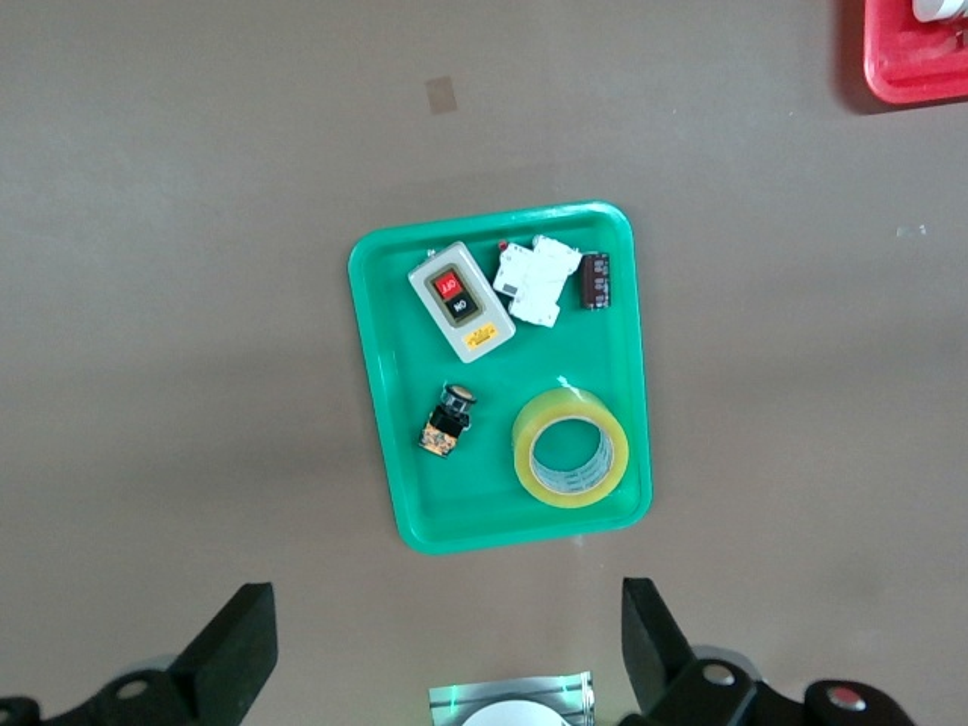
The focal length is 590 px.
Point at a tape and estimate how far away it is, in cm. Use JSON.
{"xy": [586, 484], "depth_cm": 58.2}
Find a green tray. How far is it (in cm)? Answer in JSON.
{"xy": [459, 502], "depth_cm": 62.2}
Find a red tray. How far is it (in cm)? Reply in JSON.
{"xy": [915, 61], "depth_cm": 53.3}
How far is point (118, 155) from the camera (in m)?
0.53
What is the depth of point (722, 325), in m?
0.59
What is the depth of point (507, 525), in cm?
61.5
